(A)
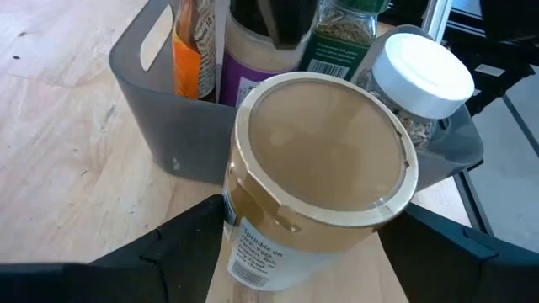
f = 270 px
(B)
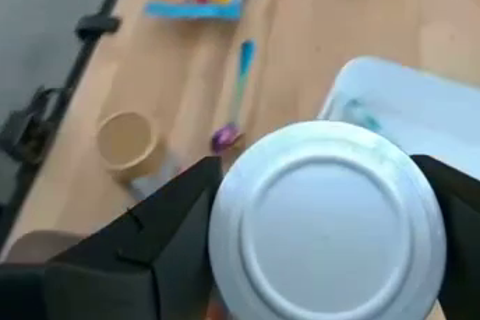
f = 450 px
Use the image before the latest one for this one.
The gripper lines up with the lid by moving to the right.
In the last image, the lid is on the right.
